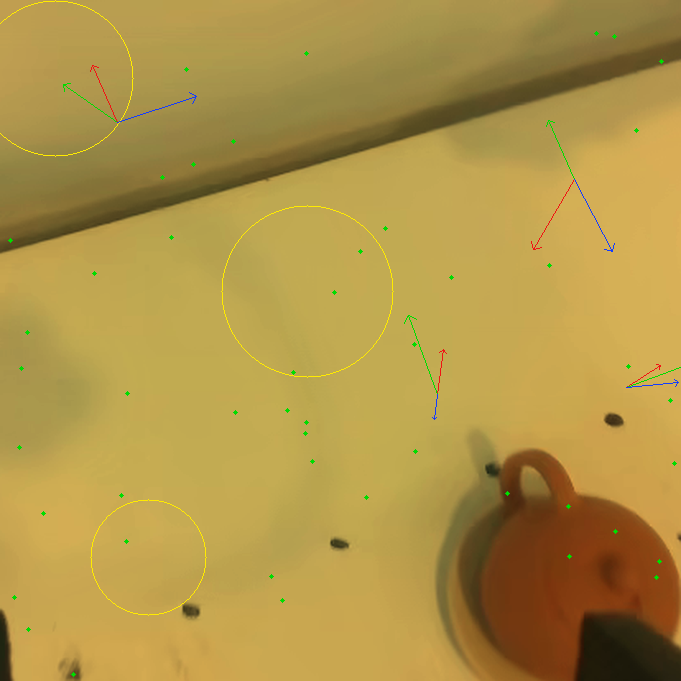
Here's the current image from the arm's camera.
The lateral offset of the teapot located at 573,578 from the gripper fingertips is 13.5 centimetres to the right.
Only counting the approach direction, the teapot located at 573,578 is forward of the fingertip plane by 21.0 centimetres.
